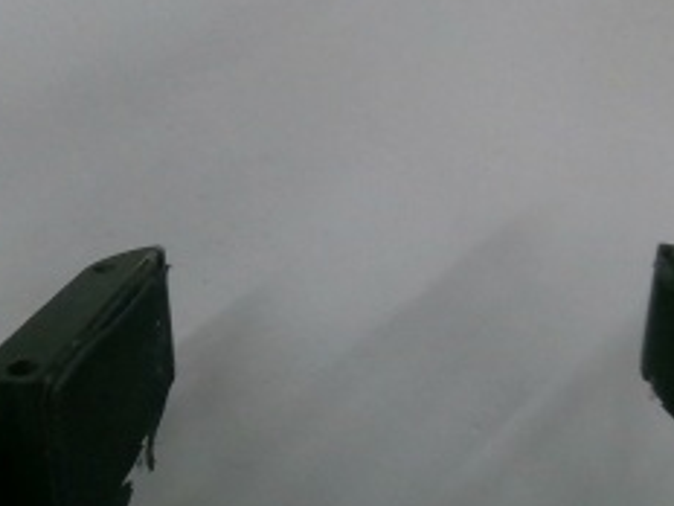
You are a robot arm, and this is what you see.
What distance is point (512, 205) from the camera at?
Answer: Approx. 13.5 centimetres.
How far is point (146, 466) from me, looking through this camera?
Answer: Approx. 11.1 centimetres.
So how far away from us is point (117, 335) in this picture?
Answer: Approx. 7.4 centimetres.
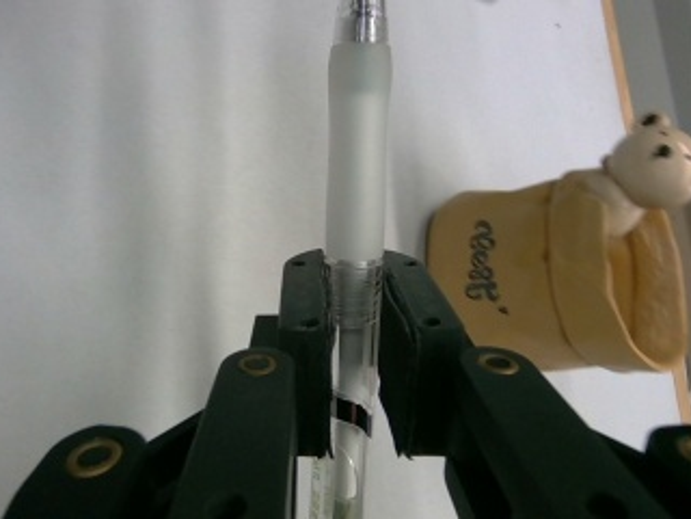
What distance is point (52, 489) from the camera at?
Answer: Approx. 4.9 centimetres.
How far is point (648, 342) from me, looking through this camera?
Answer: Approx. 19.0 centimetres.
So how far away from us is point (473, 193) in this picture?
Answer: Approx. 21.0 centimetres.
